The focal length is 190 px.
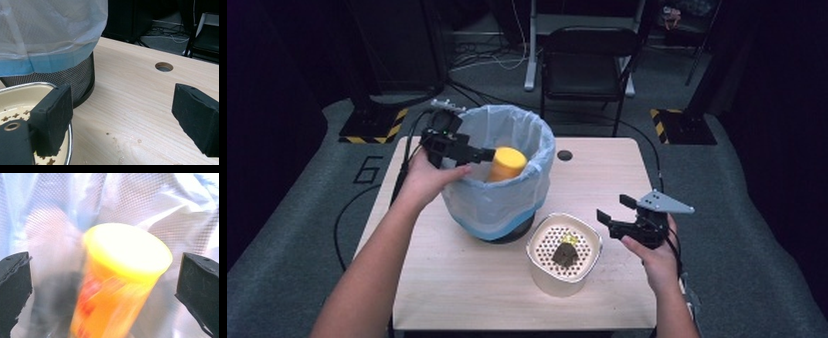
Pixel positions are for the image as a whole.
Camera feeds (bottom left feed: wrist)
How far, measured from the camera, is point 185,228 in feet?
0.600

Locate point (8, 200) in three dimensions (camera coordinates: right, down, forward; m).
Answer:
(-0.090, -0.049, 0.161)

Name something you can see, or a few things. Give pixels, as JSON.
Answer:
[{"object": "can", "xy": [113, 294]}]

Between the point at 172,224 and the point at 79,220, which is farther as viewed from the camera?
the point at 79,220

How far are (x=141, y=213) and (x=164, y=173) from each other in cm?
4.2

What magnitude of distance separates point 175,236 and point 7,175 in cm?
15.9

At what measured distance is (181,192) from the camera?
17.9cm

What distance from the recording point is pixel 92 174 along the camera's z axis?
0.189m

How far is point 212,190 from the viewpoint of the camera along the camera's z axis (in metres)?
0.169

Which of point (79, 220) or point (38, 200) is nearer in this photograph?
point (38, 200)

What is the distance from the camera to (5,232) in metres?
0.172

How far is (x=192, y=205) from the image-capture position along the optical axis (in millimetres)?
174

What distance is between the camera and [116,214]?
0.682 ft

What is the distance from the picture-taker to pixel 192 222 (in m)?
0.178

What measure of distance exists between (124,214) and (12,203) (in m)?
0.111

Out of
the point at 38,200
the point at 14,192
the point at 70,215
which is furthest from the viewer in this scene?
the point at 70,215

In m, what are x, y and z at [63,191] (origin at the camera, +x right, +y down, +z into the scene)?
(-0.047, -0.064, 0.190)
